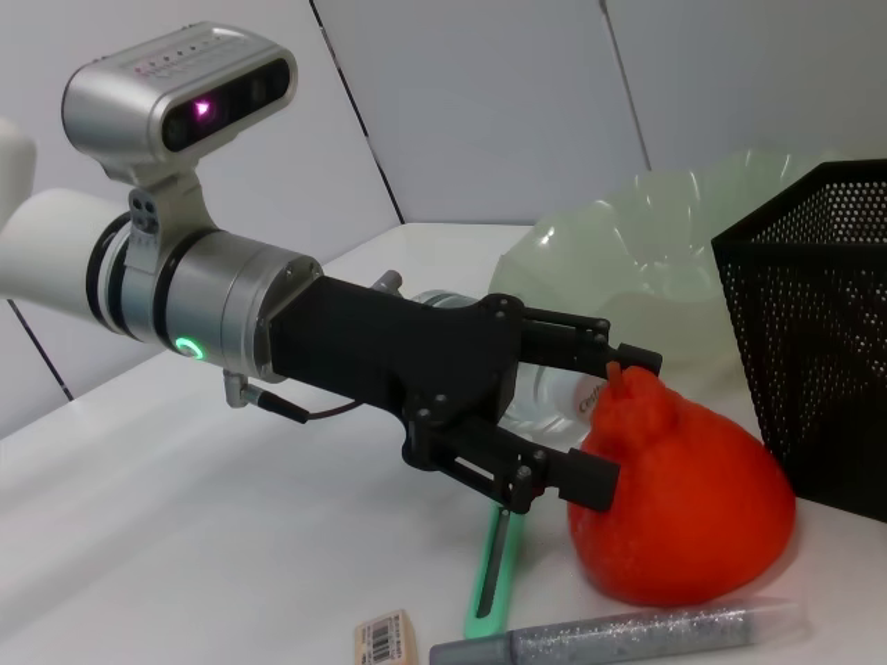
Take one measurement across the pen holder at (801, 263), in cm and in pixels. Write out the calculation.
Actual span ~ 12.1 cm
Opposite edges: (799, 180), (799, 495)
Span in pixels = 495 - 180 = 315 px
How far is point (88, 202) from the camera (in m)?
0.36
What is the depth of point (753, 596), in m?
0.29
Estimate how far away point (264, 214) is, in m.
0.91
